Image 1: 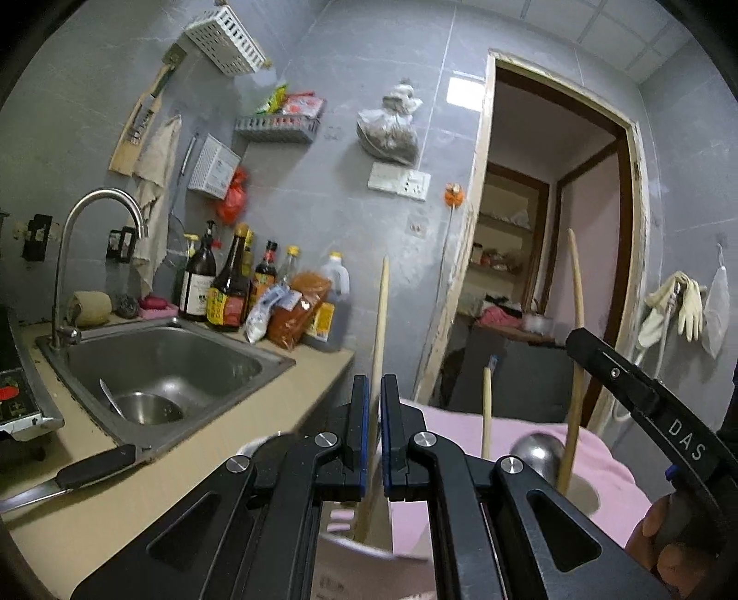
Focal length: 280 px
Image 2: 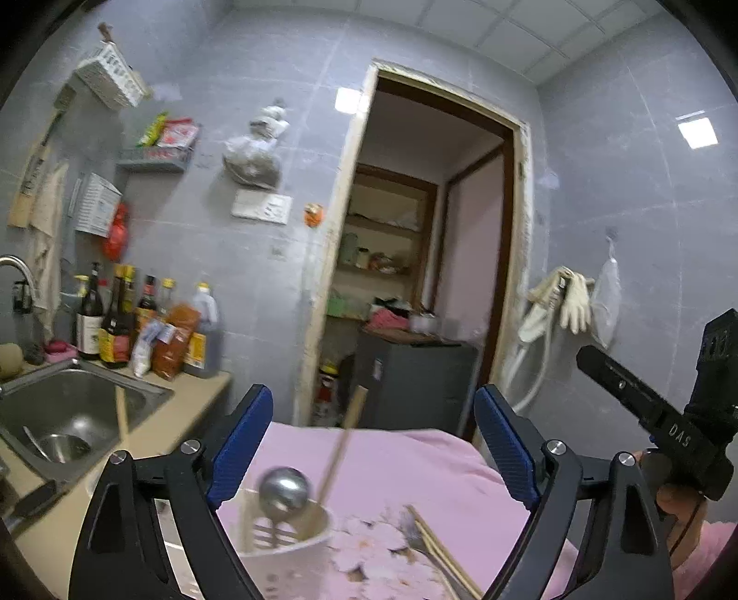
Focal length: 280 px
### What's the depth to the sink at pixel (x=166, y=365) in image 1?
0.526 metres

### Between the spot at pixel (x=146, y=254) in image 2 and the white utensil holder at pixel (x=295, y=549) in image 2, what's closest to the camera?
the white utensil holder at pixel (x=295, y=549) in image 2

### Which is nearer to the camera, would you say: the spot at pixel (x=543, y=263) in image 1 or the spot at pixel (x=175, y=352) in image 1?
the spot at pixel (x=175, y=352) in image 1

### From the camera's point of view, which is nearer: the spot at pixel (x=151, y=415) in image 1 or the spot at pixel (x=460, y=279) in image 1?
the spot at pixel (x=151, y=415) in image 1

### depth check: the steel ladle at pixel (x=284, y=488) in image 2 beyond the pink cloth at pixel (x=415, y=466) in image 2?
no

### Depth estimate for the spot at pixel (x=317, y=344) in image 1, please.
0.709 metres

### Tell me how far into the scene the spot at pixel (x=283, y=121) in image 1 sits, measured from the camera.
0.671 metres

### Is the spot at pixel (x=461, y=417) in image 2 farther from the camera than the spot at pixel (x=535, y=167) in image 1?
no

